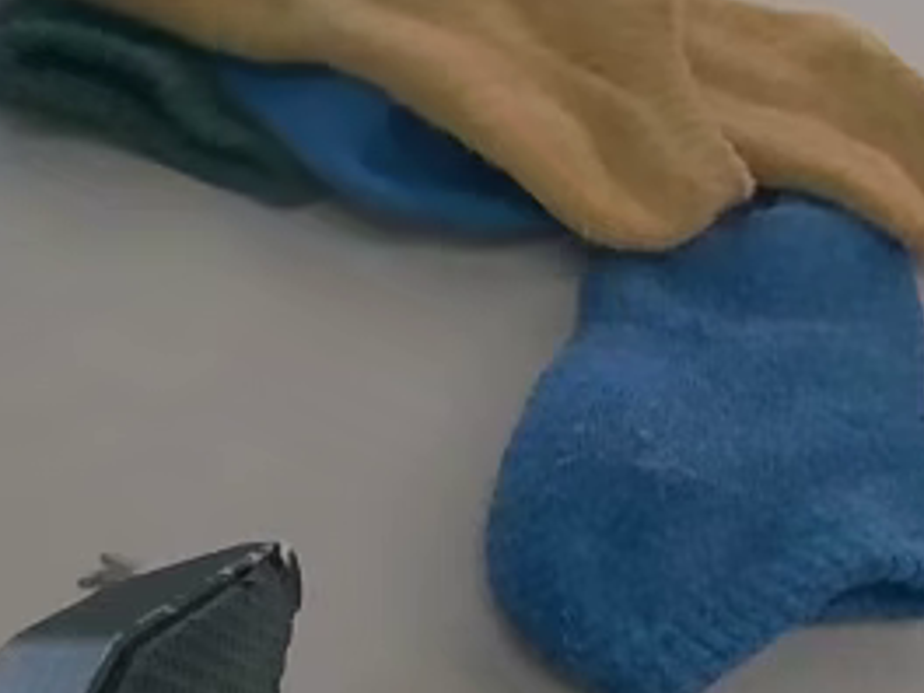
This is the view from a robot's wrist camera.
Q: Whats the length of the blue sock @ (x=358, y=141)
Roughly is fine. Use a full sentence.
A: Measured end to end, the blue sock @ (x=358, y=141) is approximately 7 centimeters.
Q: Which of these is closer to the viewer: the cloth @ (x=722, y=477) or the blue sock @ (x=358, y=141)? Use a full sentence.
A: For the cloth @ (x=722, y=477) versus the blue sock @ (x=358, y=141), closer to the camera is the cloth.
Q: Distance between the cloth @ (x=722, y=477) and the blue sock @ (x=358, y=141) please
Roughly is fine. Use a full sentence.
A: The segment joining the cloth @ (x=722, y=477) and the blue sock @ (x=358, y=141) has a length of 11 centimeters.
